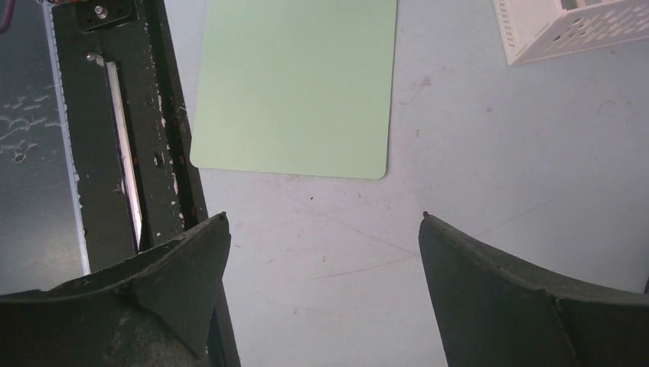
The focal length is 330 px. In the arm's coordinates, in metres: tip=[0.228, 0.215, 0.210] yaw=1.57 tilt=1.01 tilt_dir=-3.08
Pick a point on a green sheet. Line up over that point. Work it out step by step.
Green sheet: at (296, 82)
Going straight down, the gripper lands at: (345, 221)
Gap right in the image ≈ -0.052 m
Gap up in the image ≈ 0.155 m
Image right, in the arm's axes = (cos(yaw), sin(yaw)) = (cos(1.57), sin(1.57)) = (0.001, 1.000)
Image up, in the arm's axes = (-sin(yaw), cos(yaw)) = (-1.000, 0.001)
Move = gap right * image right + gap up * image up = -0.052 * (0.001, 1.000) + 0.155 * (-1.000, 0.001) = (-0.155, -0.052) m
Target = tip + move = (0.228, 0.215) + (-0.155, -0.052) = (0.073, 0.163) m
Distance to move = sqrt((-0.155)^2 + (-0.052)^2) = 0.163 m
Lined up to begin with (within 0.02 m)? 0.163 >= 0.02, so no
